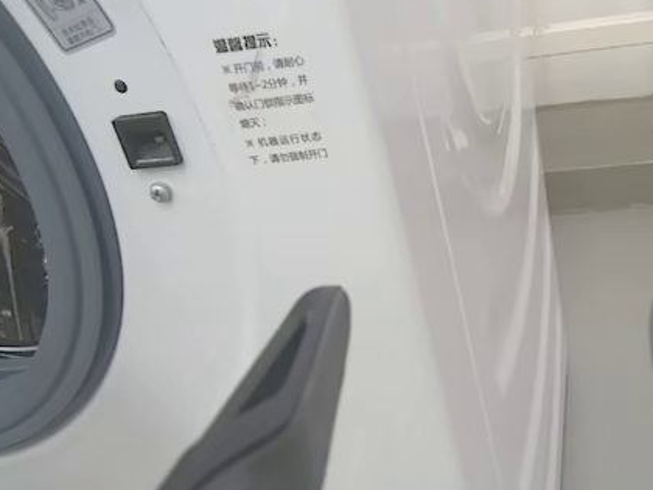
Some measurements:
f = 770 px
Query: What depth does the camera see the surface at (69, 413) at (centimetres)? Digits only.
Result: 38.9
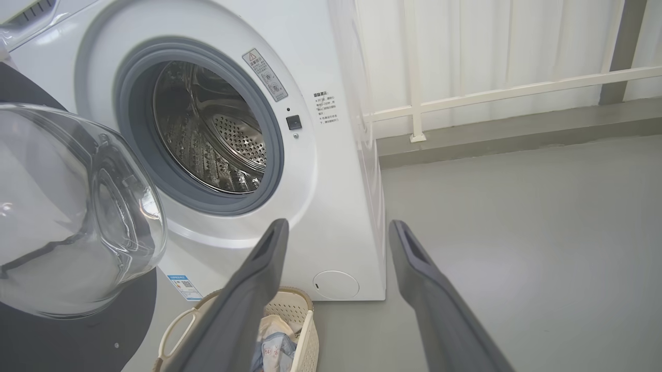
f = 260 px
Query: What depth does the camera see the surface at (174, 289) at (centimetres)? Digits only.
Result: 76.5
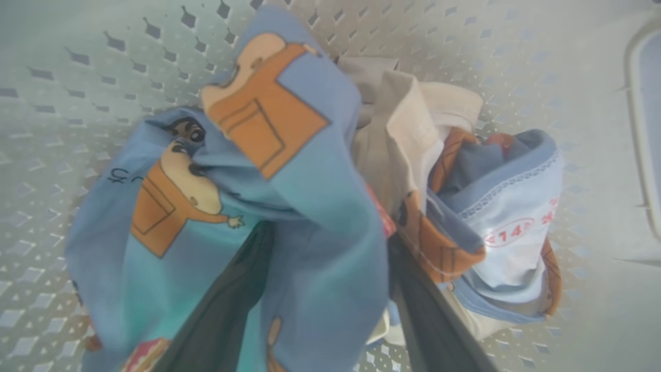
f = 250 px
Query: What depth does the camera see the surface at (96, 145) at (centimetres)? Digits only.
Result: 15.8
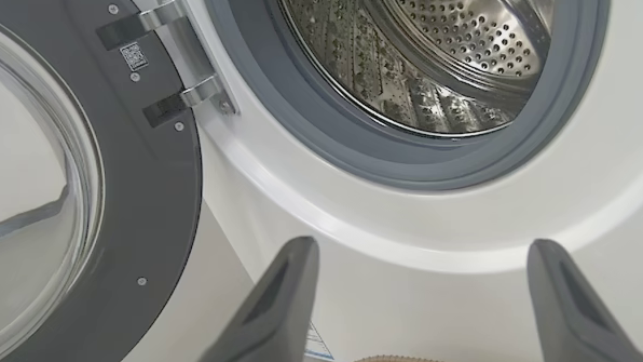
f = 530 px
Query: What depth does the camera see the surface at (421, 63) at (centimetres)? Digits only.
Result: 69.1
